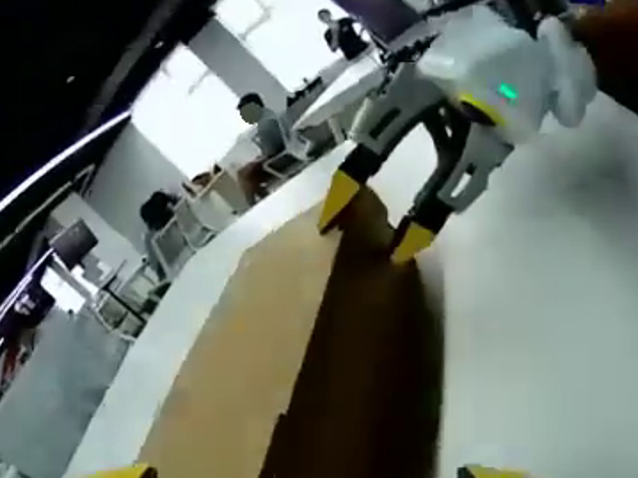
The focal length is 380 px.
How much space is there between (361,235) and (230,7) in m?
5.703

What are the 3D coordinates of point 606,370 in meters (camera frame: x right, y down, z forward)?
(0.152, 0.059, 0.143)

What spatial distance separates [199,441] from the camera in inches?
6.99

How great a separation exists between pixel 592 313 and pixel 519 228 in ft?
0.373

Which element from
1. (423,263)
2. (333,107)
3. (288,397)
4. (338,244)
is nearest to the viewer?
(288,397)

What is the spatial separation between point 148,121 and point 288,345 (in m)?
6.648

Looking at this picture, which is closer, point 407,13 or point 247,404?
point 247,404

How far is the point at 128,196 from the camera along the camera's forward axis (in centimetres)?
594.6

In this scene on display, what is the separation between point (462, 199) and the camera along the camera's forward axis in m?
0.262

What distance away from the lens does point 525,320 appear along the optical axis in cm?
20.7

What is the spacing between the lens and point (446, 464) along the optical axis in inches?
6.59

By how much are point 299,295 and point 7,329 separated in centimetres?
371.5

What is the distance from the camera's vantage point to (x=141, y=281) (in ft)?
11.722

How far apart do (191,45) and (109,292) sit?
12.913 feet

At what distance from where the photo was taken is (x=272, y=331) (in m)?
0.220

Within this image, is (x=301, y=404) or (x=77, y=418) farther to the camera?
(x=77, y=418)

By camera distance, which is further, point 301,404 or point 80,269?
point 80,269

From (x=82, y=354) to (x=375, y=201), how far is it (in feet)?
3.401

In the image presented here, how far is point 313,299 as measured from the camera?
0.709 ft

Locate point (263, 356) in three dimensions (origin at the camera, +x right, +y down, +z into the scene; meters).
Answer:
(-0.032, 0.067, 0.205)

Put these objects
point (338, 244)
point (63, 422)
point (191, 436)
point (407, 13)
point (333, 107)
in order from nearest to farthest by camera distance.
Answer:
point (191, 436) < point (338, 244) < point (63, 422) < point (407, 13) < point (333, 107)

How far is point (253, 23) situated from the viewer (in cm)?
475.5

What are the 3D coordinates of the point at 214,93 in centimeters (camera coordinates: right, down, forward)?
(-156.7, -232.3, 536.3)
